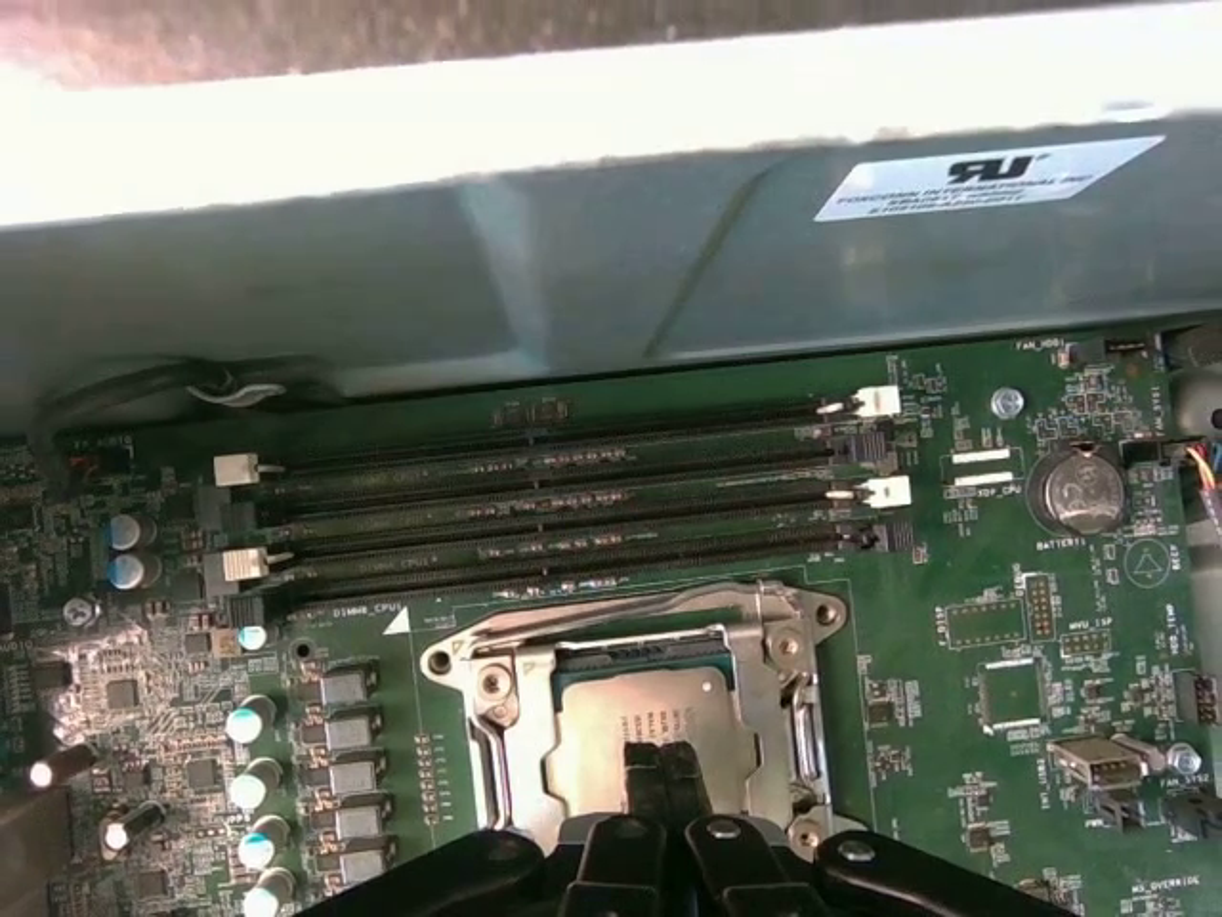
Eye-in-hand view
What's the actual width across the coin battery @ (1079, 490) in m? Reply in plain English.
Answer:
Looks like 0.024 m.
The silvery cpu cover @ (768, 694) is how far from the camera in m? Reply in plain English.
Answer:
Maybe 0.180 m.
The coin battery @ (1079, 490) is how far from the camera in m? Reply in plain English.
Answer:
The coin battery @ (1079, 490) sits about 0.187 m away.
